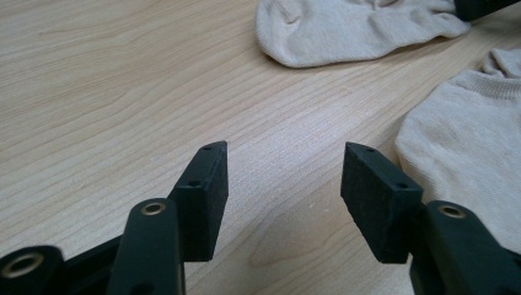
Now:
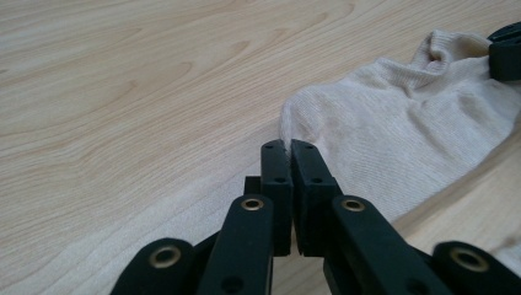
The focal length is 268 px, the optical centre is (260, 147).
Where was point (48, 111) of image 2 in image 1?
[96, 15]
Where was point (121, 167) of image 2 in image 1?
[160, 47]
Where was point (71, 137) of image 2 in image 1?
[119, 30]
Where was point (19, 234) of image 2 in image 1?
[93, 85]
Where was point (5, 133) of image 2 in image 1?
[67, 29]
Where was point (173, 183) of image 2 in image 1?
[202, 55]
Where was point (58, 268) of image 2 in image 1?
[125, 102]
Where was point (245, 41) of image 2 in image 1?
out of view
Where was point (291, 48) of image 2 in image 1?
out of view
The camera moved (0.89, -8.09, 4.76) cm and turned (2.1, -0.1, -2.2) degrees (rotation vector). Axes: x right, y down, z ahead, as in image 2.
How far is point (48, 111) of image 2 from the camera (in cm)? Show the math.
Match in image 1: (96, 15)
Lens distortion: small
Without the rotation = (96, 15) rotated by (-2.1, 0.1, 2.2) degrees = (104, 21)
Disparity in y = 21 - 111 = -90 px
Pixels from centre = 21 - 147 = -126 px
Depth = (focal length * move down - pixels from centre * move ahead) / disparity = (268 * (-8.09) - (-126) * 4.76) / (-90) = (-2168.12 - (-599.76)) / (-90) = -1568.36 / (-90) = 17.4 cm
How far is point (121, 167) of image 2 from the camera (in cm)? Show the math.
Match in image 1: (160, 47)
Lens distortion: small
Without the rotation = (160, 47) rotated by (-2.1, 0.1, 2.2) degrees = (166, 54)
Disparity in y = 54 - 167 = -113 px
Pixels from centre = 54 - 147 = -93 px
Depth = (focal length * move down - pixels from centre * move ahead) / disparity = (268 * (-8.09) - (-93) * 4.76) / (-113) = (-2168.12 - (-442.68)) / (-113) = -1725.44 / (-113) = 15.3 cm
